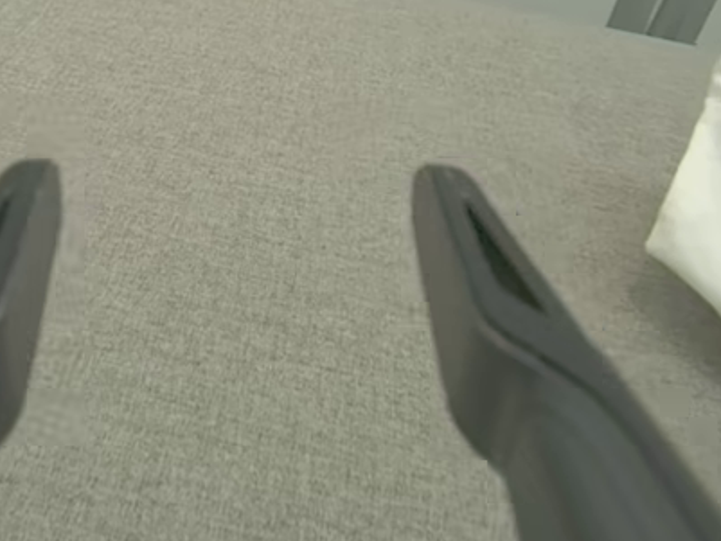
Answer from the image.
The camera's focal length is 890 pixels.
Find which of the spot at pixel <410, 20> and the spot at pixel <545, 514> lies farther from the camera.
the spot at pixel <410, 20>
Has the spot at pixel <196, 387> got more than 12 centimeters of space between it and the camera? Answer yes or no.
yes
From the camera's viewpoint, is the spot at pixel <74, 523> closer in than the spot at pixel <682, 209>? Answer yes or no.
yes
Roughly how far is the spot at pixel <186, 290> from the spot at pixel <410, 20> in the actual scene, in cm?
22.2 centimeters
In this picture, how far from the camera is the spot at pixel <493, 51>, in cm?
41.1 centimeters
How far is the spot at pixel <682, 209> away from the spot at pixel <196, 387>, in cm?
14.9 centimeters
